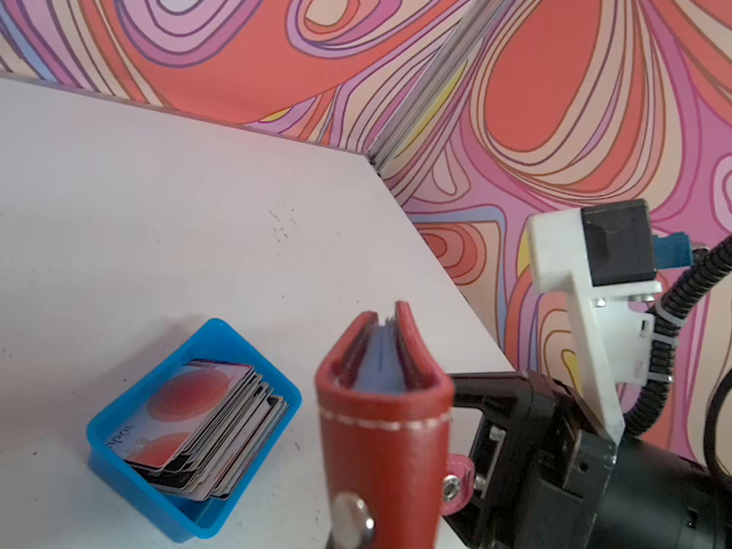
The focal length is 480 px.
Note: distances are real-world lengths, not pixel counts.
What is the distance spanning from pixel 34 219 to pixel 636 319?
0.43m

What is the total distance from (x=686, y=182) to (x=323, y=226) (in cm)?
48.4

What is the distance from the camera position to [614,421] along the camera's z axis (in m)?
0.18

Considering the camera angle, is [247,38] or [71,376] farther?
[247,38]

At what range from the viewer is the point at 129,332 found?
0.38 meters

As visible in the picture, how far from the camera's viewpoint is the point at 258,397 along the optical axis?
364mm

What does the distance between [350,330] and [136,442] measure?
269mm

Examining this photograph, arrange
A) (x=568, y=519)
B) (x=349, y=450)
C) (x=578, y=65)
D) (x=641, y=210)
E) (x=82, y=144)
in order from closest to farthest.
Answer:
(x=349, y=450), (x=568, y=519), (x=641, y=210), (x=82, y=144), (x=578, y=65)

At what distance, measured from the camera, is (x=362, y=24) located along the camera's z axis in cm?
71.1

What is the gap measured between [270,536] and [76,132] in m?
0.40

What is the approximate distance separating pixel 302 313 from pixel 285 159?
26.9 cm

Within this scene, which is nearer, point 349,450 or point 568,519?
point 349,450

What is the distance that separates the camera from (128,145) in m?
0.52

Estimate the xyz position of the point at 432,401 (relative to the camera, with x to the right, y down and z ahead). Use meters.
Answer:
(0.009, 0.015, 0.062)

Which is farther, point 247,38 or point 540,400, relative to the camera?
point 247,38

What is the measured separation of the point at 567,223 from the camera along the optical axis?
0.19 meters

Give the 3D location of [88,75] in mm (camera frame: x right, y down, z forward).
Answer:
(-310, -209, 550)

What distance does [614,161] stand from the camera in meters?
0.69

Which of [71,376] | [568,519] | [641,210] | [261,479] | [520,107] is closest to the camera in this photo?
[568,519]

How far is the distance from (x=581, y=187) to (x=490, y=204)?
0.490 ft

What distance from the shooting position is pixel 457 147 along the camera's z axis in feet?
2.81

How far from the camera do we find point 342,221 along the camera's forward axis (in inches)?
27.04

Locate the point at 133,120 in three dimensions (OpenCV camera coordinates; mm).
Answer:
(-259, -160, 546)
